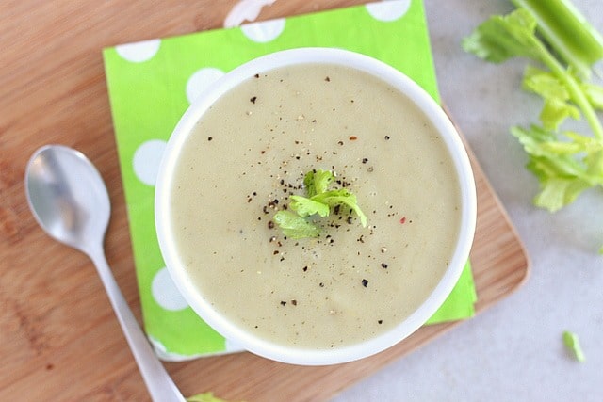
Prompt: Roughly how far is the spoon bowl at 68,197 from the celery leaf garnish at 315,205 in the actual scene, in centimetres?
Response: 14.3

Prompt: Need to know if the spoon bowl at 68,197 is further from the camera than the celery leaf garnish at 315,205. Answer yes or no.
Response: Yes

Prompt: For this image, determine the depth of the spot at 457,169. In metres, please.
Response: 0.453

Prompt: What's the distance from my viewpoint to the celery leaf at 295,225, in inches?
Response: 17.5

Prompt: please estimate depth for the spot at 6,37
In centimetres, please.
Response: 52.4

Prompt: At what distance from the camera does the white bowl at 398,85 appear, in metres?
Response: 0.456

